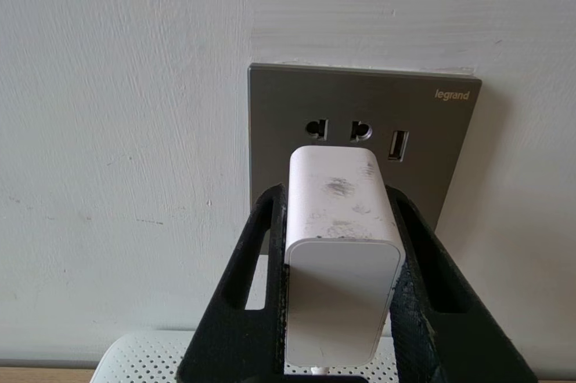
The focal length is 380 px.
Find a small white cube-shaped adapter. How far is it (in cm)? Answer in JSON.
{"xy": [338, 260], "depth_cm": 8.5}
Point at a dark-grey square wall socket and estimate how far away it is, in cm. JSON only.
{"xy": [363, 104], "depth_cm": 13.7}
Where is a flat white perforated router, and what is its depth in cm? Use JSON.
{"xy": [137, 371], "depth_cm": 20.1}
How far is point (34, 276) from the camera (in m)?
0.200
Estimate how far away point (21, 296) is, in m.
0.209
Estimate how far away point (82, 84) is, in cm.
14.3
